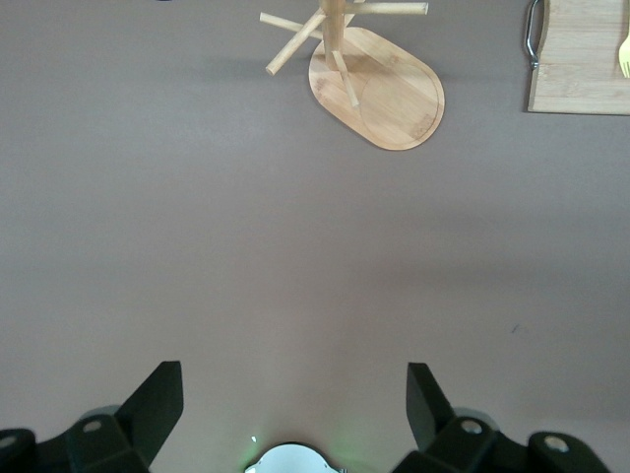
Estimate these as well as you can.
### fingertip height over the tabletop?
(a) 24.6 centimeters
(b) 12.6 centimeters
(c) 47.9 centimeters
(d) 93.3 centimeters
c

